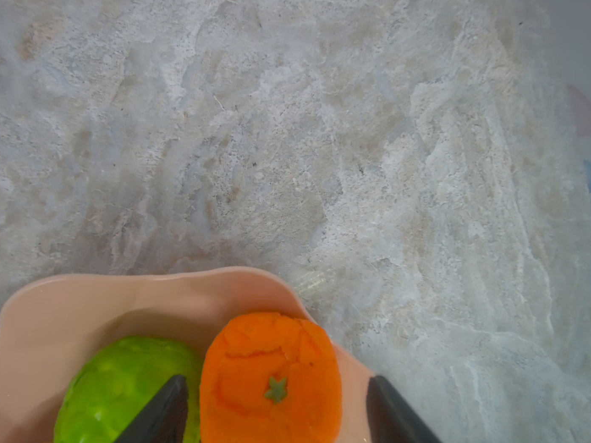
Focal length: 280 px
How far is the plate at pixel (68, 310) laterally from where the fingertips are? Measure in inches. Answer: It comes to 3.7 inches to the left.
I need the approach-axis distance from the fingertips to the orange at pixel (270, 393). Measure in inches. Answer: 0.6 inches more.
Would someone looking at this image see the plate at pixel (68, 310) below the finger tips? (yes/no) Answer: No.
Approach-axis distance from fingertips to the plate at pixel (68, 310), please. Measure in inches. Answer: Roughly 1.6 inches.
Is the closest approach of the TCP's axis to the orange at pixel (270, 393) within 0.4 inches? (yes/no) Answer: no
